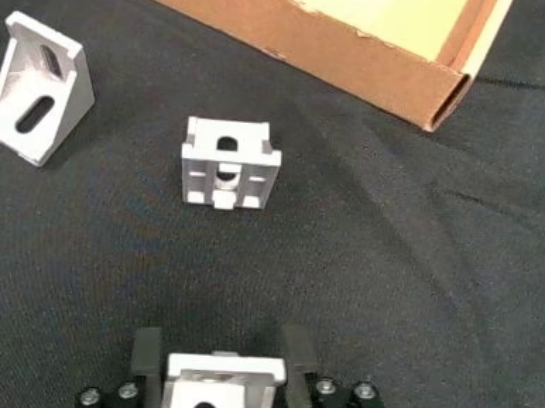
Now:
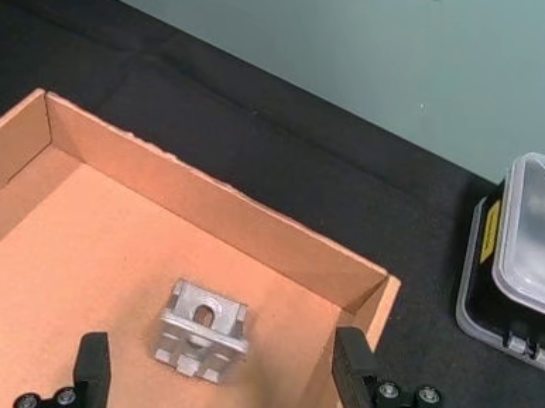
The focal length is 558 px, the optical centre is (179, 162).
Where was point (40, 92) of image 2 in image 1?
out of view
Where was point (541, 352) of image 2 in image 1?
out of view
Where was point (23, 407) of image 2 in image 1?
on the gripper
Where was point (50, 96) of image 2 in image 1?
out of view
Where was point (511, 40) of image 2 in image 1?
out of view
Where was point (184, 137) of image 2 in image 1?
out of view
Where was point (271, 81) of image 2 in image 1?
out of view
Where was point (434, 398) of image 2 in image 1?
on the gripper
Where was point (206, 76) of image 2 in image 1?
out of view
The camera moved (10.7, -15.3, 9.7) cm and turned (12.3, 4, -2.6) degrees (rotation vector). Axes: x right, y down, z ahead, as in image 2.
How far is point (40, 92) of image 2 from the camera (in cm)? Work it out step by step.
Same point in image 1: out of view, so can't triangulate
Estimated depth ≈ 29.2 cm
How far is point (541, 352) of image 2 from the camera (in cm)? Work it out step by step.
Same point in image 1: out of view, so can't triangulate
Estimated depth ≈ 25.1 cm
